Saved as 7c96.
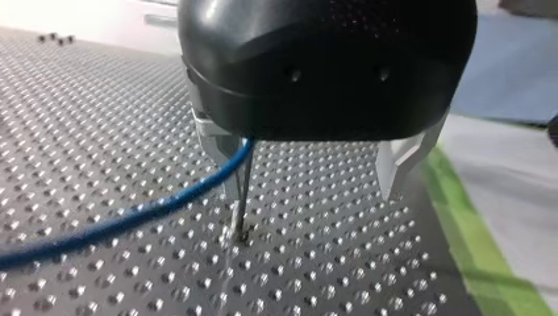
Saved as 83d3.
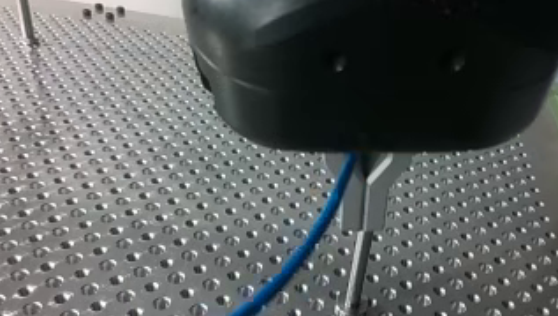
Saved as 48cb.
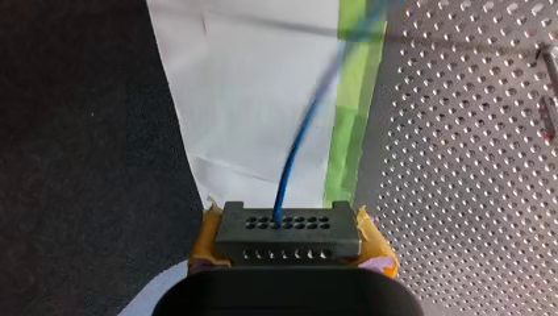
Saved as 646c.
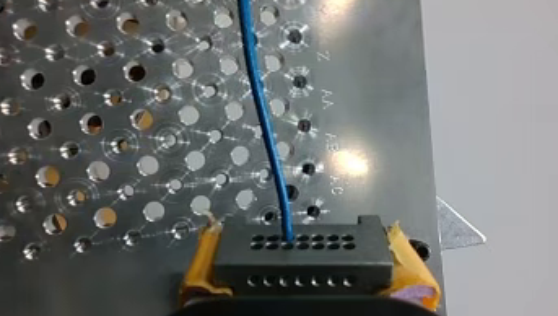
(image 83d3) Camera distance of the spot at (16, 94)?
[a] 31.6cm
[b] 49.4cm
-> [b] 49.4cm
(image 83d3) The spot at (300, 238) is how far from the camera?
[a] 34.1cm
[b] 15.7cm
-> [a] 34.1cm
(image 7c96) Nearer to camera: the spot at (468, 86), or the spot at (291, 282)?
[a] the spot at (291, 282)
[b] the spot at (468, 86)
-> [a] the spot at (291, 282)
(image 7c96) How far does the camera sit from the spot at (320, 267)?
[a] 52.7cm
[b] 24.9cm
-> [b] 24.9cm
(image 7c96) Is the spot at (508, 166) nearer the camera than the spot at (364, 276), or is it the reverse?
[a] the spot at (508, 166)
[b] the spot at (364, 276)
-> [b] the spot at (364, 276)
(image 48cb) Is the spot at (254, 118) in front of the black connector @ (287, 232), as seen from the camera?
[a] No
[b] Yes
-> [a] No
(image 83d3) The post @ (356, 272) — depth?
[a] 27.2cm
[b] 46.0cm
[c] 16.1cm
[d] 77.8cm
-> [a] 27.2cm
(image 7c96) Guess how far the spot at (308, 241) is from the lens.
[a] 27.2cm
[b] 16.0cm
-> [a] 27.2cm
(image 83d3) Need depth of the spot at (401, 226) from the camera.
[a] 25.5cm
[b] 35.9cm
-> [b] 35.9cm
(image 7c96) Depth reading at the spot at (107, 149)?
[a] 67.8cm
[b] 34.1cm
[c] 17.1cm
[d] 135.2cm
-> [b] 34.1cm
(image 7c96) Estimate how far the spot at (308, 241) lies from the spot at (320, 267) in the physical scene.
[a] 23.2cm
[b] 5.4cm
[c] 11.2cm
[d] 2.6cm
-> [d] 2.6cm
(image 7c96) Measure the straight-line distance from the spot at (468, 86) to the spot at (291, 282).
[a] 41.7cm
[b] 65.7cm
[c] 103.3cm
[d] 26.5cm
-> [b] 65.7cm
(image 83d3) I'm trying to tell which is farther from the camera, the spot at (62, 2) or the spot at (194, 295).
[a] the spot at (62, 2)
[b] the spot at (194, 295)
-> [a] the spot at (62, 2)
